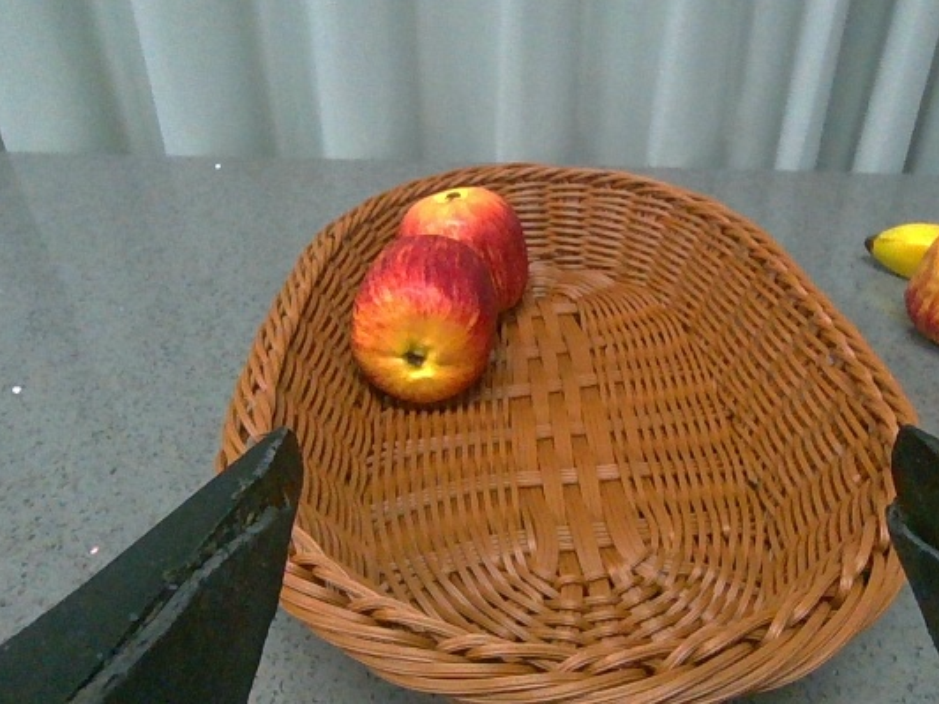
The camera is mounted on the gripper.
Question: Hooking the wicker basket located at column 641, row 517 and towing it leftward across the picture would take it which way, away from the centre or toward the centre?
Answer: Toward the centre.

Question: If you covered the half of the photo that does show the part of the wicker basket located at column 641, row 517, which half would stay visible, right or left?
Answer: Left.

